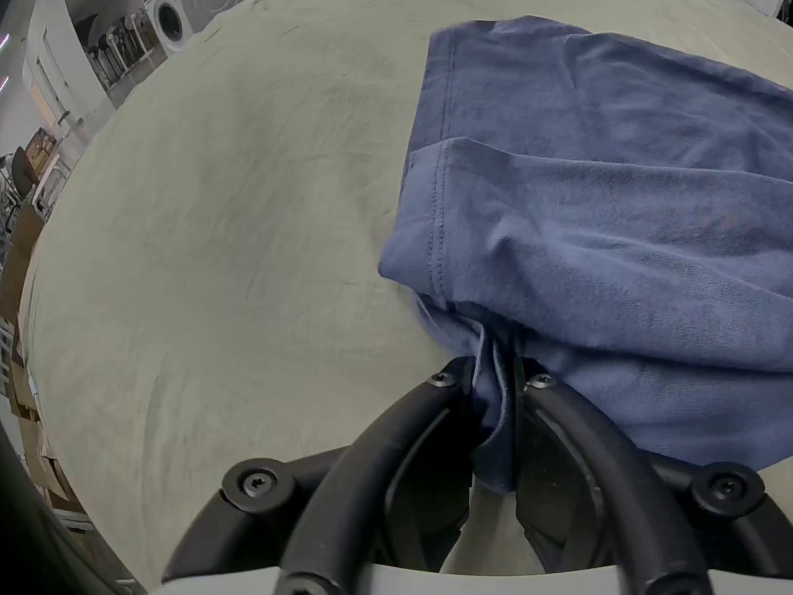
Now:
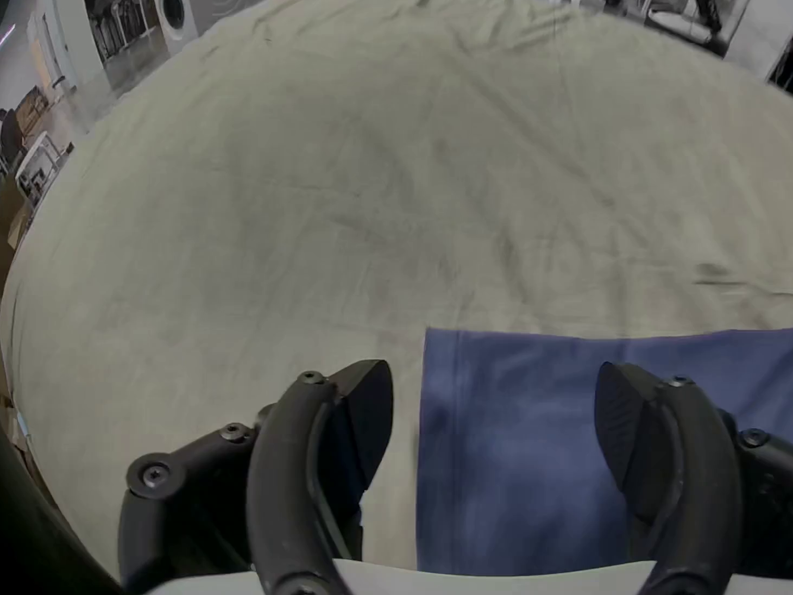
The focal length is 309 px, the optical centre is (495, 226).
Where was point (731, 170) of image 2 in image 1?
[717, 53]
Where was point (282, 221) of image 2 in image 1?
[281, 105]
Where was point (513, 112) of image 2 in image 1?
[492, 12]
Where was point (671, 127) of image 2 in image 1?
[652, 21]
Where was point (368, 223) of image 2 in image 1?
[357, 88]
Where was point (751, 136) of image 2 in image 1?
[741, 38]
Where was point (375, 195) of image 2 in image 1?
[364, 71]
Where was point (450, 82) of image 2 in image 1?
[435, 2]
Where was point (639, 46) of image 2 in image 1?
out of view
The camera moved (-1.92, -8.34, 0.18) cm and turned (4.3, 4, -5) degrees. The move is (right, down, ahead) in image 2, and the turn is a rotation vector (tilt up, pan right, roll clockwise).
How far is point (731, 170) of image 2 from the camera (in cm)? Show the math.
Same point in image 1: (717, 53)
Lens distortion: too large to triangulate
Depth ≈ 26.3 cm
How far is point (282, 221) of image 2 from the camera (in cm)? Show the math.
Same point in image 1: (281, 105)
Lens distortion: too large to triangulate
Depth ≈ 16.8 cm
